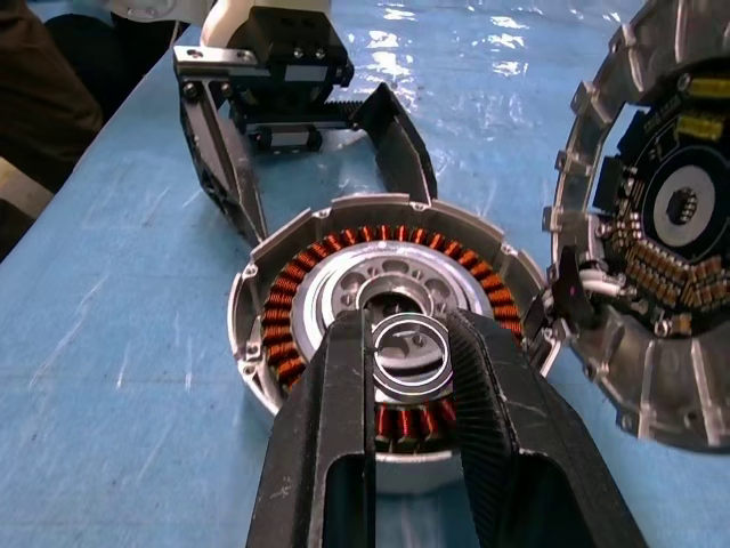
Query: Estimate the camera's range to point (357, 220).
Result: About 16.3 cm.
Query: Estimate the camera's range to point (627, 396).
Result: About 9.7 cm.
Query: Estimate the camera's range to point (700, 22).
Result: About 8.7 cm.
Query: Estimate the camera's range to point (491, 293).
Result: About 14.0 cm.
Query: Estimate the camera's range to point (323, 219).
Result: About 15.8 cm.
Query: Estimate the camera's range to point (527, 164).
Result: About 25.8 cm.
